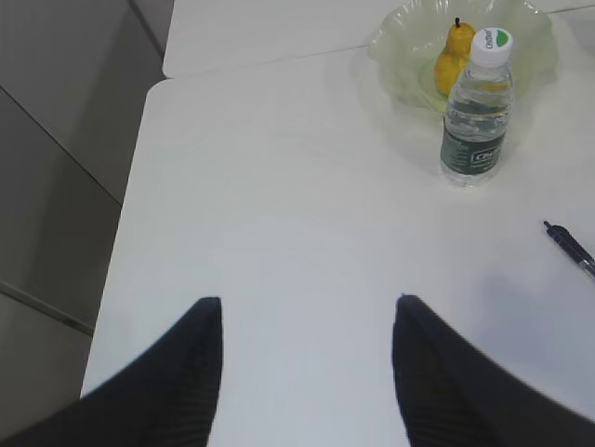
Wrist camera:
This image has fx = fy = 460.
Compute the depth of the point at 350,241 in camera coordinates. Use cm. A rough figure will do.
Around 51 centimetres.
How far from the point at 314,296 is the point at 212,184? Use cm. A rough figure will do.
About 21 centimetres apart.
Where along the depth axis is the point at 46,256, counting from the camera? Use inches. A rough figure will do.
It's 40 inches away.
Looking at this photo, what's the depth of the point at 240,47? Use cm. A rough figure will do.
73 centimetres or so.
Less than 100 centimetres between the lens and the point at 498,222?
Yes
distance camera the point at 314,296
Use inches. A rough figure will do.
The depth is 19 inches.
